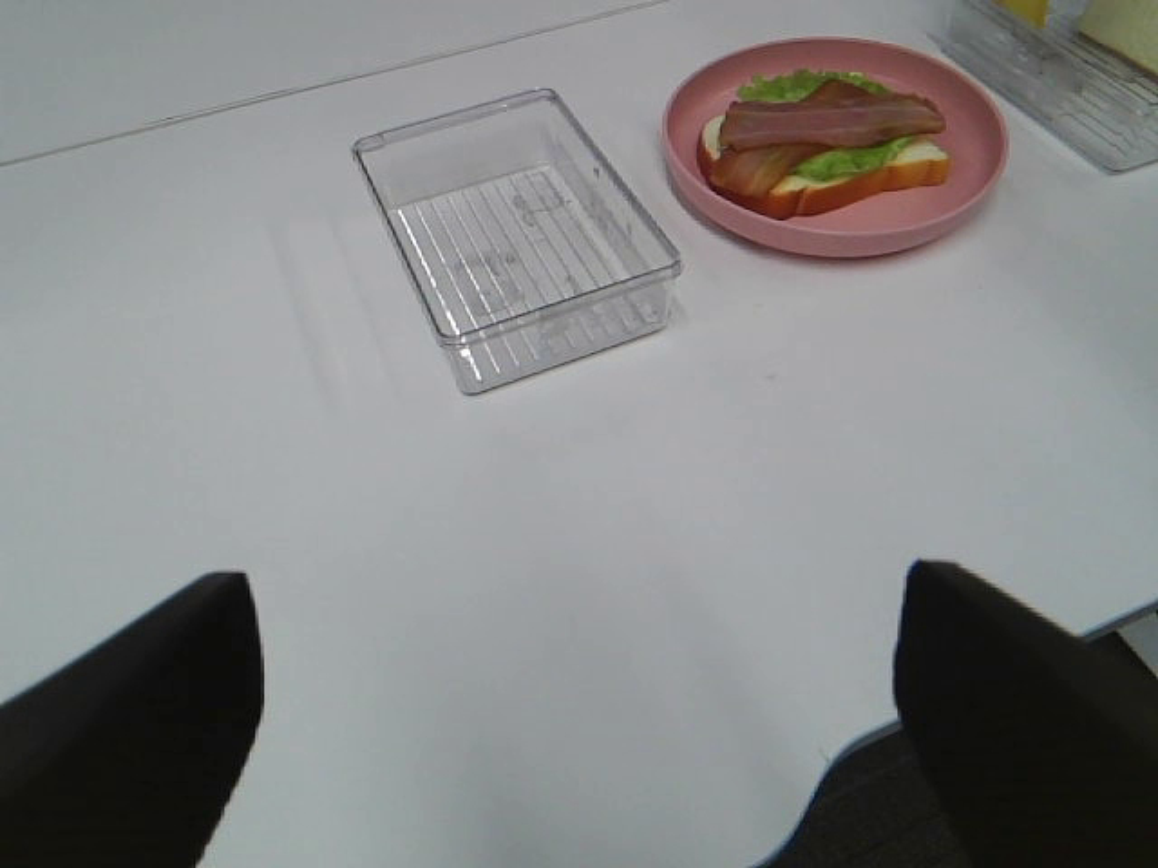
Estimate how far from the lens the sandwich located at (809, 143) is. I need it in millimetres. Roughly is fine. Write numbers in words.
five hundred forty-six millimetres

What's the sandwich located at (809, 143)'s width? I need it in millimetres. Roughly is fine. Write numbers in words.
one hundred fifty-one millimetres

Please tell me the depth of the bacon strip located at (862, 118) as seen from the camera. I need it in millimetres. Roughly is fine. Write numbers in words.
five hundred fifty-three millimetres

